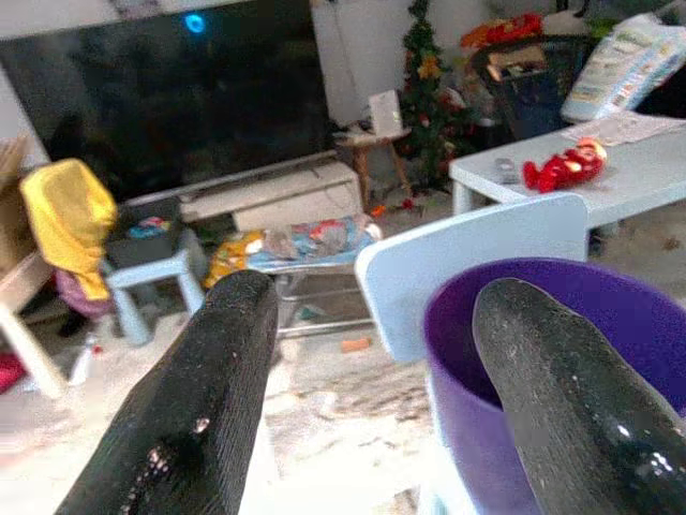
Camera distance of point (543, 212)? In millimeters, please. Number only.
653

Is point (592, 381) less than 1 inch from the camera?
no

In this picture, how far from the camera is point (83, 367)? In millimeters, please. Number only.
1470

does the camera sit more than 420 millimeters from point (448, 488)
yes

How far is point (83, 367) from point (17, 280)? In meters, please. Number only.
0.365

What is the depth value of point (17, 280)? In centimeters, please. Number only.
128.3

